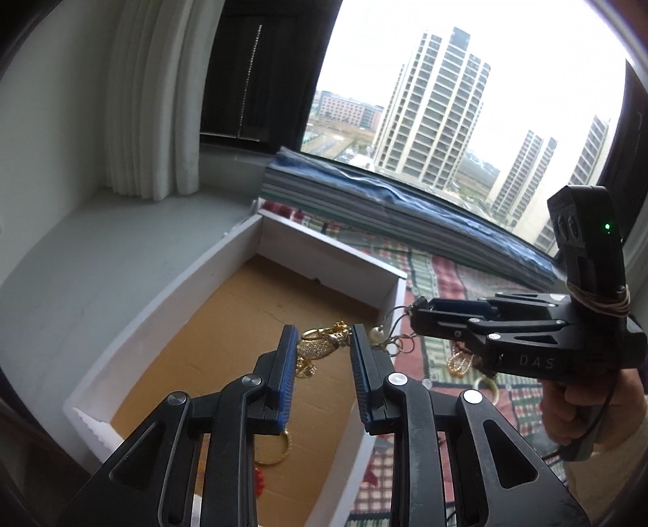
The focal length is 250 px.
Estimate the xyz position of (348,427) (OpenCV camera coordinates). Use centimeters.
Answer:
(3.8, 22.3, 29.9)

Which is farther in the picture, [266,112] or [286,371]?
[266,112]

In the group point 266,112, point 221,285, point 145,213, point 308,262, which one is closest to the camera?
point 221,285

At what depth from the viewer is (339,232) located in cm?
67.4

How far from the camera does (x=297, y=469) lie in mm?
248

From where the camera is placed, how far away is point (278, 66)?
1.863 ft

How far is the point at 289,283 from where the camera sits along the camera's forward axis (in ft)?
1.617

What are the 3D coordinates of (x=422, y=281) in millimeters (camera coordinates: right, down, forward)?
(259, 33, 611)

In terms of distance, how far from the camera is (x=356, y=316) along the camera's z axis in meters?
0.473

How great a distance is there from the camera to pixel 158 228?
527 millimetres

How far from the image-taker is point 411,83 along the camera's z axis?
1.907 feet

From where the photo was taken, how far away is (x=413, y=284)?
593 millimetres

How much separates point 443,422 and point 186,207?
28.74 inches

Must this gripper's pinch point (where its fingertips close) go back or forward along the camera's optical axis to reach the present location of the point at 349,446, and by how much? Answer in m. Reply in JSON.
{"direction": "forward", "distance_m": 0.117}

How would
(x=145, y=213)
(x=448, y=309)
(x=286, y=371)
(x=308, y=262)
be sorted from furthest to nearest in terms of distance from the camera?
(x=145, y=213)
(x=308, y=262)
(x=448, y=309)
(x=286, y=371)

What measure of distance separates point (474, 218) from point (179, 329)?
2.974 ft

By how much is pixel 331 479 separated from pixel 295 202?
0.646 meters

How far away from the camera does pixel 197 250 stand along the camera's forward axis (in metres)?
0.509

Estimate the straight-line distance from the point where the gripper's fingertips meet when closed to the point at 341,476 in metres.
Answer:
0.209

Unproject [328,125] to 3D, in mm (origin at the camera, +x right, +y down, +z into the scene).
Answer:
(22, -458, 712)

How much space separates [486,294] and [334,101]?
0.762m

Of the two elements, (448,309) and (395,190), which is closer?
(448,309)

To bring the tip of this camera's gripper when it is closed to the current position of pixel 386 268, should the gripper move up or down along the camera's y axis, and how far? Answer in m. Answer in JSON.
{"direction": "up", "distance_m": 0.036}

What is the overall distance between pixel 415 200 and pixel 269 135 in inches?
19.99

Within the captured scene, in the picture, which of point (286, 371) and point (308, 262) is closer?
point (286, 371)

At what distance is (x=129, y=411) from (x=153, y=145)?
0.625 metres

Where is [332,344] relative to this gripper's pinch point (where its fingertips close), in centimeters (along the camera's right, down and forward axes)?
(0.5, 0.3, -0.8)
